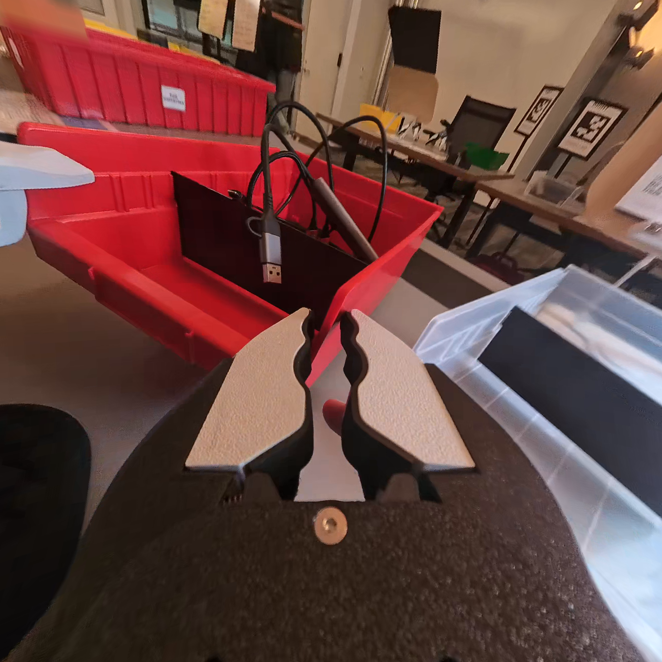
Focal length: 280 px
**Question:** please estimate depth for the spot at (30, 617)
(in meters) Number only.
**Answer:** 0.115

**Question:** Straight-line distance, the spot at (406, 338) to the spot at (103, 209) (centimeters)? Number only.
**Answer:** 29.5

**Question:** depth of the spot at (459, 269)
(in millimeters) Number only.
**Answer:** 506

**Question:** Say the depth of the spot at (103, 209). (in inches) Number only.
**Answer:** 7.9

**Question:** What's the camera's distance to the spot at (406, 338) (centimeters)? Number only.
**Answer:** 32.2

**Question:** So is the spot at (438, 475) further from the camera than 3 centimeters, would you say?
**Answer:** yes

